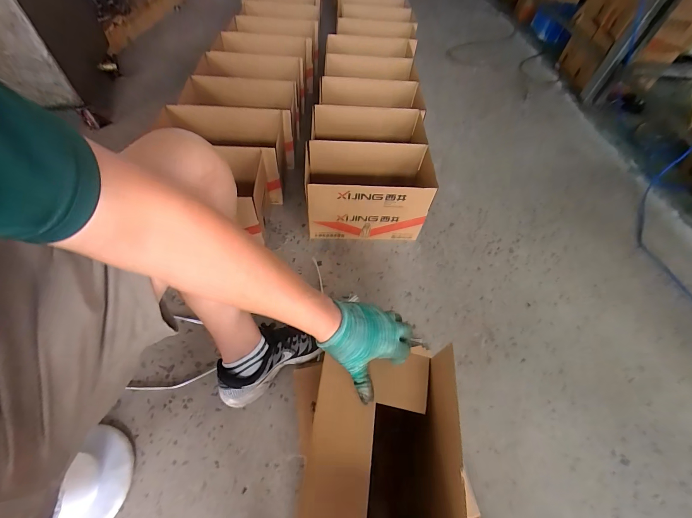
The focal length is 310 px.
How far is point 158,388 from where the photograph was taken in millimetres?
673

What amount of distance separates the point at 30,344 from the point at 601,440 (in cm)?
100.2

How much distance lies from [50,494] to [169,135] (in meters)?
0.42

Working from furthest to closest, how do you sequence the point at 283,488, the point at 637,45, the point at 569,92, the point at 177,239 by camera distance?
the point at 569,92 > the point at 637,45 > the point at 283,488 > the point at 177,239

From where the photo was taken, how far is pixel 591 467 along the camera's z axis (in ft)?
2.13

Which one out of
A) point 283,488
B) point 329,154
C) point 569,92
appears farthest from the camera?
point 569,92

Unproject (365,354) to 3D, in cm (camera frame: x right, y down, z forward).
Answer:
(2.7, 13.5, 43.9)

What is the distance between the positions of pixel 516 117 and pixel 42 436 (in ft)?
5.96

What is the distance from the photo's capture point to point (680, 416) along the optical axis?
0.73m

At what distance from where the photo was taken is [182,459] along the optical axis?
612mm

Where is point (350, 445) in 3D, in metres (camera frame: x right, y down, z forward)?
(0.007, 0.260, 0.430)

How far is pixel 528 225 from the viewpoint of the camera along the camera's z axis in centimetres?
104.5

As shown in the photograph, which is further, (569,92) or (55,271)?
(569,92)

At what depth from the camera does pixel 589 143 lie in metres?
1.35

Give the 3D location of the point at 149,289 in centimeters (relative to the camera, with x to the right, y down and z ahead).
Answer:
(-25.3, 4.0, 39.7)

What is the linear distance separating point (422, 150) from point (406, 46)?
0.71m

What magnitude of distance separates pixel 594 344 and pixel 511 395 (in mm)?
301

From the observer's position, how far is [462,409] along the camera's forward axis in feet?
2.36

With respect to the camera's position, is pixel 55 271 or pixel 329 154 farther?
pixel 329 154

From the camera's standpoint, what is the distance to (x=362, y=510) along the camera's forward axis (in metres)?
0.39

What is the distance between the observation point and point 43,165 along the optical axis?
0.21 m

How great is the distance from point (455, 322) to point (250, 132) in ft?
2.79

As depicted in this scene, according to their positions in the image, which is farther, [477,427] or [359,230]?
[359,230]
